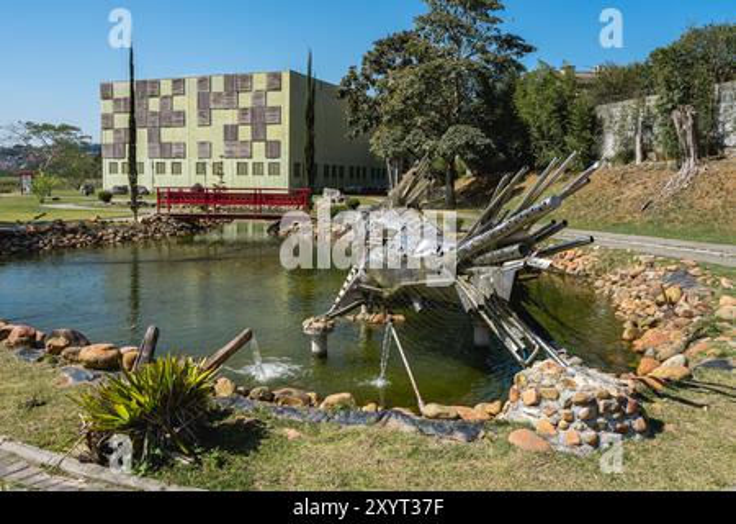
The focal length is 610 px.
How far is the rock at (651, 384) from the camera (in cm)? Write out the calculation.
Opposite edges: (640, 376), (662, 392)
Real span ≈ 41.0 cm
Span in the image = √((662 - 640)² + (392 - 376)²) = 27 px
Distance from the camera = focal length × real span / span in the image = 610 × 41.0 / 27 = 926.3 cm
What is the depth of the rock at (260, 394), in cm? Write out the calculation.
Opposite edges: (249, 393), (273, 395)
Real span ≈ 36.2 cm
Span in the image = √((273 - 249)² + (395 - 393)²) = 24 px
Distance from the camera = focal length × real span / span in the image = 610 × 36.2 / 24 = 920.1 cm
